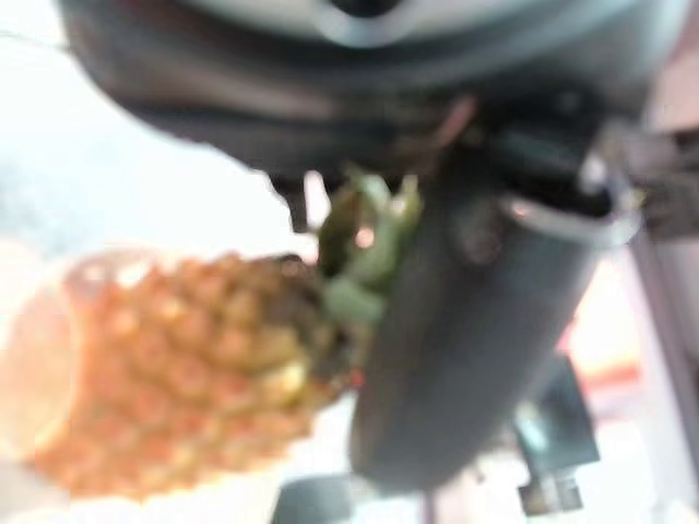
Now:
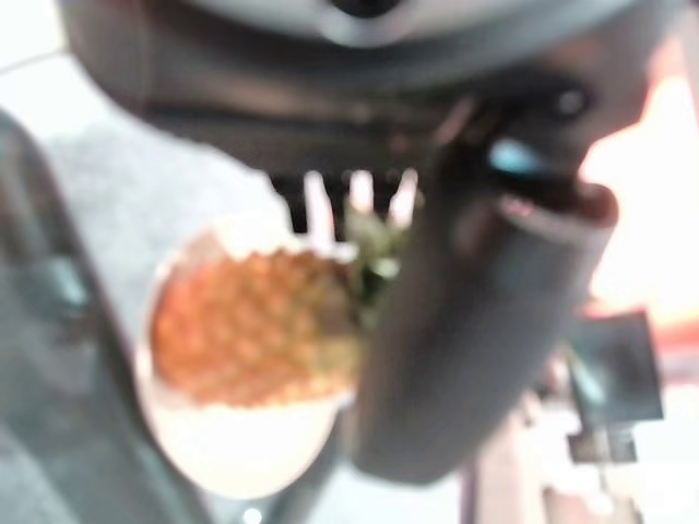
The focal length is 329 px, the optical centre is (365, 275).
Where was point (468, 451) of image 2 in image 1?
on the gripper
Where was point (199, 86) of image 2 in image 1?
on the gripper
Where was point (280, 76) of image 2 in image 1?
on the gripper
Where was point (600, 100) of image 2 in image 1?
on the gripper
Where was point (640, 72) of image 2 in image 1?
on the gripper
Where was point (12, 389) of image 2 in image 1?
out of view
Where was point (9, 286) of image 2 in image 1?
out of view
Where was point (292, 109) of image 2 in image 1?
on the gripper
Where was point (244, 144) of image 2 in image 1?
on the gripper
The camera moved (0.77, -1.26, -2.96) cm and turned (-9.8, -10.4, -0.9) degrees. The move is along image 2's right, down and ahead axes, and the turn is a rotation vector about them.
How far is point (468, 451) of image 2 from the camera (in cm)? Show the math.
In image 1: it moves with the camera, so can't triangulate
Depth ~ 7.4 cm
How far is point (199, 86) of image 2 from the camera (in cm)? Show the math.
In image 1: it moves with the camera, so can't triangulate
Depth ~ 4.5 cm
